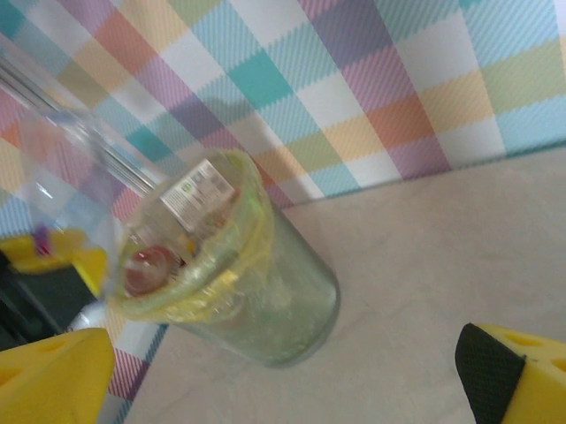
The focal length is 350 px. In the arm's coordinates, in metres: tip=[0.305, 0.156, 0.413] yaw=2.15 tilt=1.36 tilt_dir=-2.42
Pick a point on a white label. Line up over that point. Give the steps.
White label: pixel (203, 189)
Going straight down, the gripper lands: below the picture
Offset right in the picture ≈ -0.204 m
Offset up in the picture ≈ 0.344 m
Picture right, in the arm's axes = (cos(yaw), sin(yaw)) = (cos(2.15), sin(2.15)) = (-0.547, 0.837)
Picture up, in the arm's axes = (-sin(yaw), cos(yaw)) = (-0.837, -0.547)
Move = offset right × picture right + offset up × picture up = -0.204 × (-0.547, 0.837) + 0.344 × (-0.837, -0.547) = (-0.176, -0.359) m
Target = tip + move = (0.305, 0.156) + (-0.176, -0.359) = (0.129, -0.203) m
Length of the move = √((-0.176)² + (-0.359)²) = 0.400 m
Lined up before the move (within 0.02 m)? 0.400 ≥ 0.02, so no
